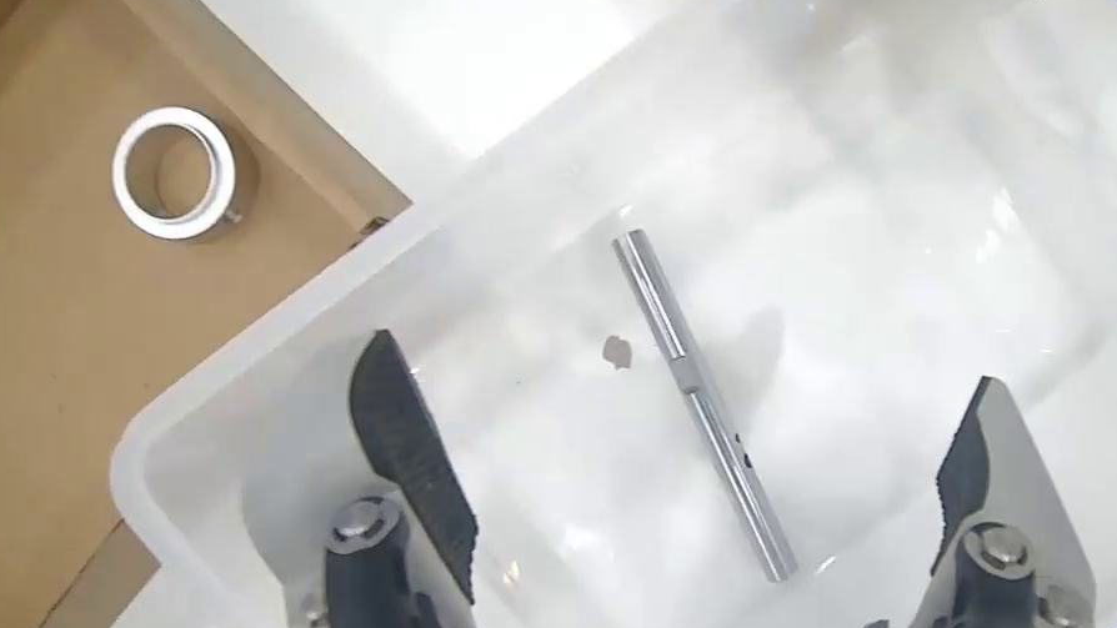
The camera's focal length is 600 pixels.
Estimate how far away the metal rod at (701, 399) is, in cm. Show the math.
Physical size ≈ 15.8 cm
Edge pixels: (624, 231), (785, 579)
Size in pixels = √((785 − 624)² + (579 − 231)²) = 383 px
Depth = focal length × physical size / size in pixels = 600 × 15.8 / 383 = 24.8 cm
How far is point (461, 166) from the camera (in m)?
0.241
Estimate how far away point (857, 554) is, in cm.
25.2
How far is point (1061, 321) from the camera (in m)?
0.251
